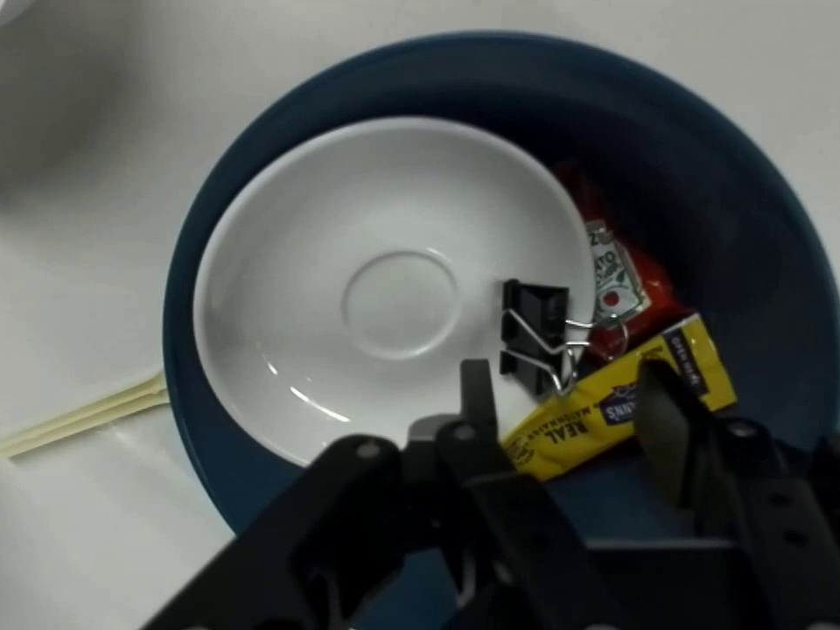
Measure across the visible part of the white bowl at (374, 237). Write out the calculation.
Real size ≈ 11.4 cm
Opposite edges: (194, 314), (590, 252)
Apparent size = √((590 − 194)² + (314 − 252)²) = 401 px
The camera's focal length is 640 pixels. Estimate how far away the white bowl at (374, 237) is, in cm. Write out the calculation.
Depth = focal length × real size / apparent size = 640 × 11.4 / 401 = 18.2 cm
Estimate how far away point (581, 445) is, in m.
0.210
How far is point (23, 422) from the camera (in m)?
0.275
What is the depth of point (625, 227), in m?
0.196
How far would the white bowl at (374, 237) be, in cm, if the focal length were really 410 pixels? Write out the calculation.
Depth = focal length × real size / apparent size = 410 × 11.4 / 401 = 11.7 cm
